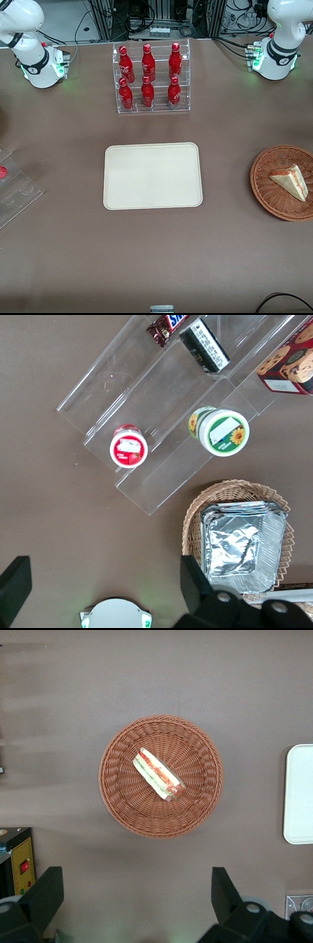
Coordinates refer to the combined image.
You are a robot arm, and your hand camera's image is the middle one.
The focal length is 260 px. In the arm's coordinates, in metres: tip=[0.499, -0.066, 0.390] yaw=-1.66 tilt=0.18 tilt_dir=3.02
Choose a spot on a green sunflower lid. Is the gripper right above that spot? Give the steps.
Green sunflower lid: pixel (219, 430)
Going straight down, the gripper lands at: (117, 458)
Gap right in the image ≈ 0.121 m
Gap up in the image ≈ 0.048 m
Image right, in the arm's axes = (cos(yaw), sin(yaw)) = (cos(-1.66), sin(-1.66)) = (-0.089, -0.996)
Image up, in the arm's axes = (-sin(yaw), cos(yaw)) = (0.996, -0.089)
Move = gap right × image right + gap up × image up = 0.121 × (-0.089, -0.996) + 0.048 × (0.996, -0.089) = (0.037, -0.125) m
Target = tip + move = (0.499, -0.066) + (0.037, -0.125) = (0.536, -0.191) m
Distance to move = √(0.037² + (-0.125)²) = 0.130 m
Lined up (within 0.02 m)? 0.130 ≥ 0.02, so no
